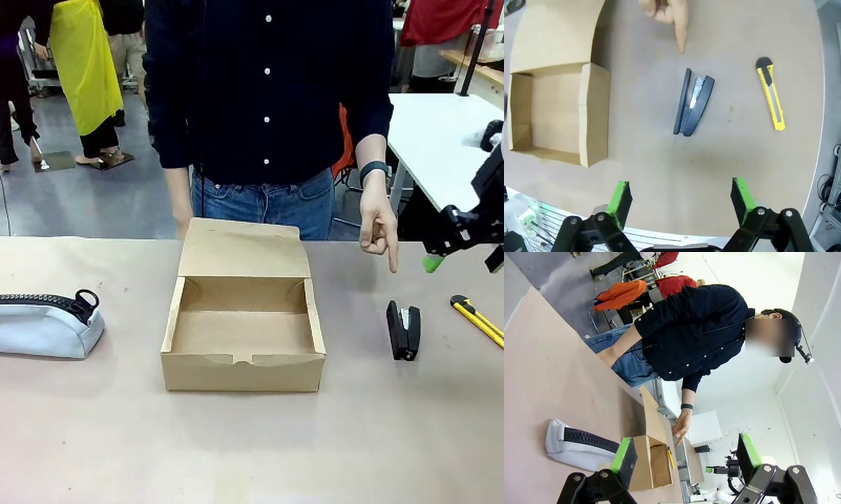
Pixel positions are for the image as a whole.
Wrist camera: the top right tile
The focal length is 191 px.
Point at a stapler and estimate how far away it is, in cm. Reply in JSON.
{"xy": [692, 102], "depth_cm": 33.4}
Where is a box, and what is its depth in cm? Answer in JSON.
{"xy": [593, 115], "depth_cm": 31.8}
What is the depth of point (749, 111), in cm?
34.4
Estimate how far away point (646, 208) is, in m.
0.389
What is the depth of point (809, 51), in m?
0.312
